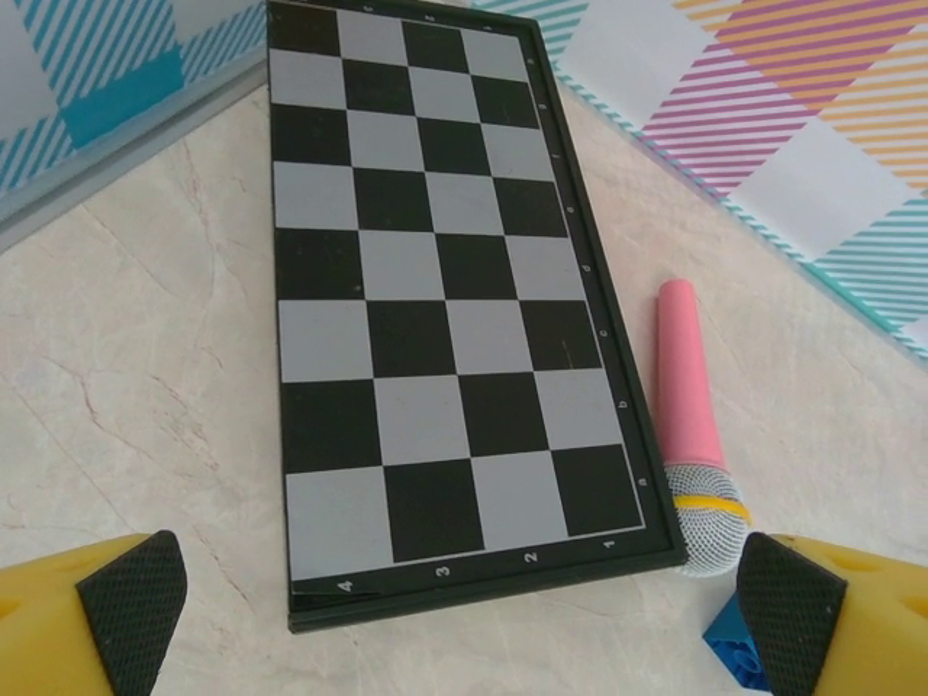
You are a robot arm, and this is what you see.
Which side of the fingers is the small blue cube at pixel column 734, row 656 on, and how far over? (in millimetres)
Roughly 142 millimetres right.

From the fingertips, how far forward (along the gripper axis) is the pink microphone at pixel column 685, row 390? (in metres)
Around 0.209 metres forward.

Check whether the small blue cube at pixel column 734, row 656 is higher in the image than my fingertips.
No.

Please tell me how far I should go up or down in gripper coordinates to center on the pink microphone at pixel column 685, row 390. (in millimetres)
You'd move 88 millimetres down.

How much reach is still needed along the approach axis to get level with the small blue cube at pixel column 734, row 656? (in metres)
0.121 metres or so.

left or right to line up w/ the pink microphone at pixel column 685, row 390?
Pretty sure it's right.

